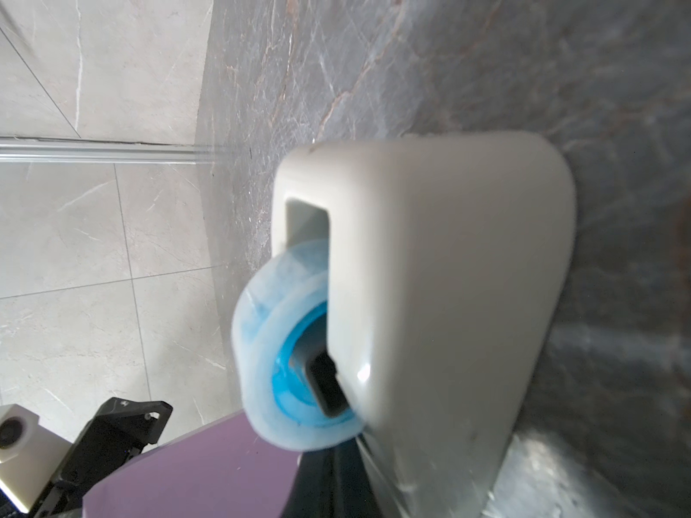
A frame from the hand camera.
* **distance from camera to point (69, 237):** 628 millimeters
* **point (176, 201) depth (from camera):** 738 millimeters
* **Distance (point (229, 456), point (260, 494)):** 28 millimeters
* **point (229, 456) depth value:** 179 millimeters
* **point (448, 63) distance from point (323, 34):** 79 millimeters
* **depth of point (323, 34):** 134 millimeters
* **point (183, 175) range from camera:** 748 millimeters
